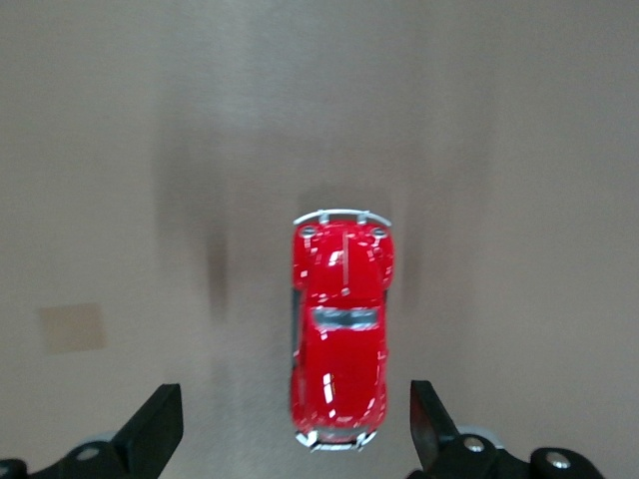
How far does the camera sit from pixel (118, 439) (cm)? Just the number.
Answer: 11
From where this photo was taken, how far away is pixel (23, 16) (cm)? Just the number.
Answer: 16
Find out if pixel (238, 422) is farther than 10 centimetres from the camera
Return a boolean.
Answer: true
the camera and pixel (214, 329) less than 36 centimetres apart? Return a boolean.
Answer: true
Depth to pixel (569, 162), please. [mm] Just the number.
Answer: 185
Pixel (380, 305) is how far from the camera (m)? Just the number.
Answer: 0.16
